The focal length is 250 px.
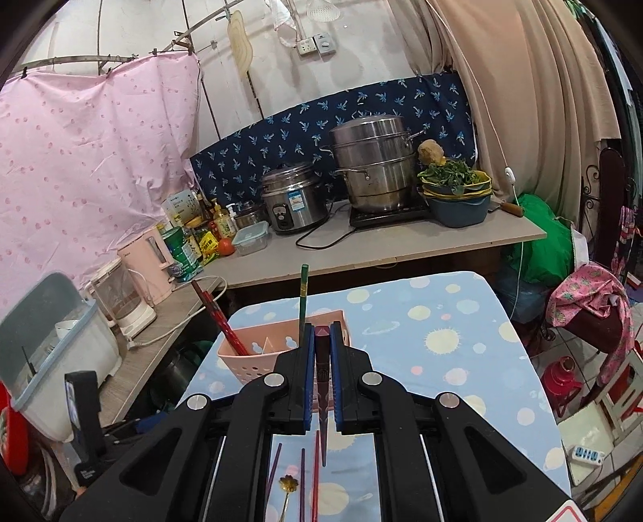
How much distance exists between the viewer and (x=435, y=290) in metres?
0.524

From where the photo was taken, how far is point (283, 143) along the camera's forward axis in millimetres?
1069

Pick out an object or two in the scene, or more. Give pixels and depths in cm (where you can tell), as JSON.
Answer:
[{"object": "pink kettle", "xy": [148, 261], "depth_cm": 70.7}, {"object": "dish rack", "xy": [48, 349]}, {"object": "counter", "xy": [402, 245], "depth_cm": 68.7}, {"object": "gold flower-ended spoon", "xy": [289, 482], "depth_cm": 24.3}, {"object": "pink perforated utensil caddy", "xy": [257, 353]}, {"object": "dark maroon chopstick", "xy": [322, 373], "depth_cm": 11.4}]

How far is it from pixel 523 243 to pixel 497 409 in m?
0.686

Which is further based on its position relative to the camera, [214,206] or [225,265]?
[214,206]

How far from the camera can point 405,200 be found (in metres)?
0.801

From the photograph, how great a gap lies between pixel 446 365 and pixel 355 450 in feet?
0.643

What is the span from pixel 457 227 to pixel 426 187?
0.155 meters

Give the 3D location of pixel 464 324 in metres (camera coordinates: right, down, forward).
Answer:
(0.268, 0.103, 0.409)

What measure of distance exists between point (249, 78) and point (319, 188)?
784 mm

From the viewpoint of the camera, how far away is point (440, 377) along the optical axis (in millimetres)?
335

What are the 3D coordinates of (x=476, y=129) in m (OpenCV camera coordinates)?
(0.649, -0.594, 0.781)

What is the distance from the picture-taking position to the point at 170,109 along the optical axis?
35.44 inches

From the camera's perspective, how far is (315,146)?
3.474 feet

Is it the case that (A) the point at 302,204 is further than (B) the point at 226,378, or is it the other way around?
(A) the point at 302,204

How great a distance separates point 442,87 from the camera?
2.556 ft

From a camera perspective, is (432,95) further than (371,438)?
Yes

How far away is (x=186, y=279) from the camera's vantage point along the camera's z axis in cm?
89.3
